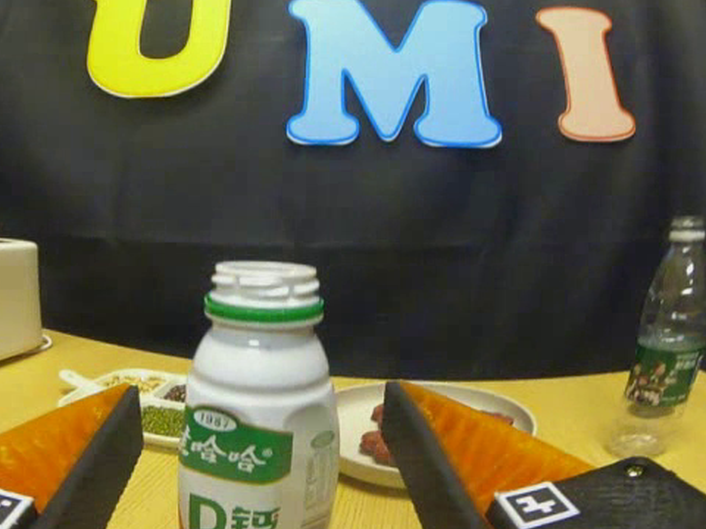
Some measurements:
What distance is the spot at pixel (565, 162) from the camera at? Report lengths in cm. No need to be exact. 72 centimetres
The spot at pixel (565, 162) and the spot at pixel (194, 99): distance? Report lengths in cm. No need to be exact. 64 centimetres
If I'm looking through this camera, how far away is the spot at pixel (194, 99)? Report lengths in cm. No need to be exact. 75 centimetres
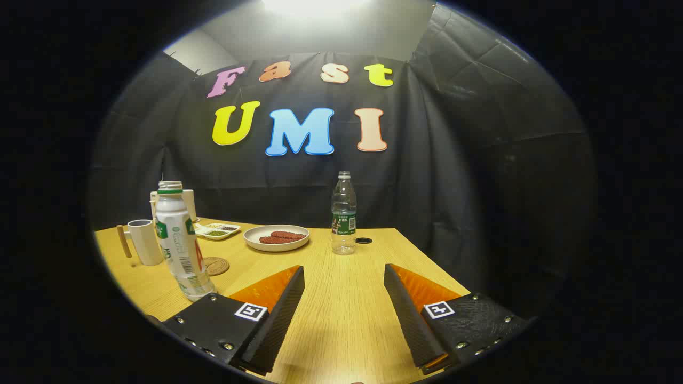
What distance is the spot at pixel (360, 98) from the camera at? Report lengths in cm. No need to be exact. 77 centimetres
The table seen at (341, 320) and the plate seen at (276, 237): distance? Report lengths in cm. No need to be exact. 33 centimetres
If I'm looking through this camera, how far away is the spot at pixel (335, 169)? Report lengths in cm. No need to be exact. 80 centimetres
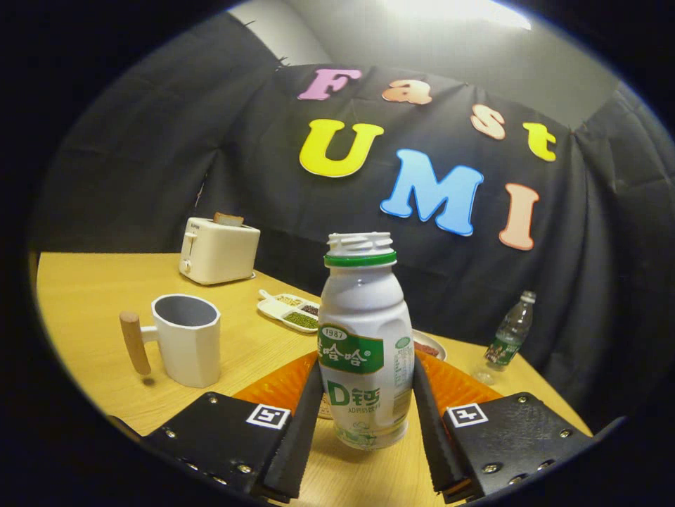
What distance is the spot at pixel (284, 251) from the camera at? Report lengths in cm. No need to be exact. 93 centimetres
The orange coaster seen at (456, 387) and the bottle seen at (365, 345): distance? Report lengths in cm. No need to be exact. 5 centimetres
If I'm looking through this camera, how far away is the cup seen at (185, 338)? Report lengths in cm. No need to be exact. 18 centimetres
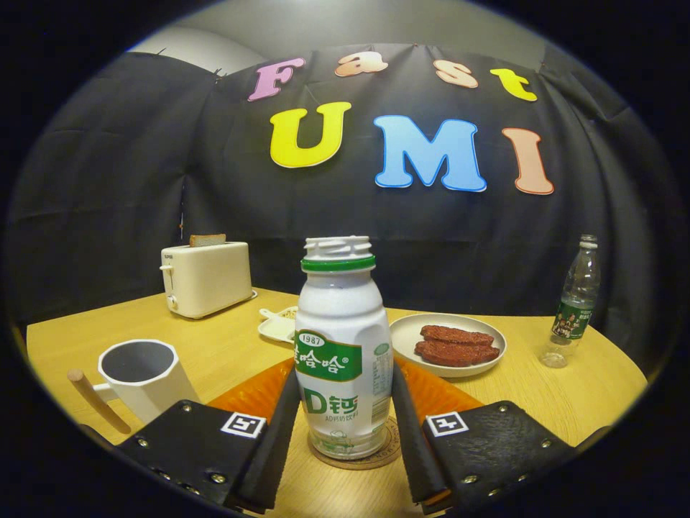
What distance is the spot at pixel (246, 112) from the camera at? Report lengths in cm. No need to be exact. 84 centimetres
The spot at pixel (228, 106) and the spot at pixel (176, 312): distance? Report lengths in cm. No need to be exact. 117 centimetres
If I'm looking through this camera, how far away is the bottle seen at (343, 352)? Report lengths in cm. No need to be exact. 10 centimetres
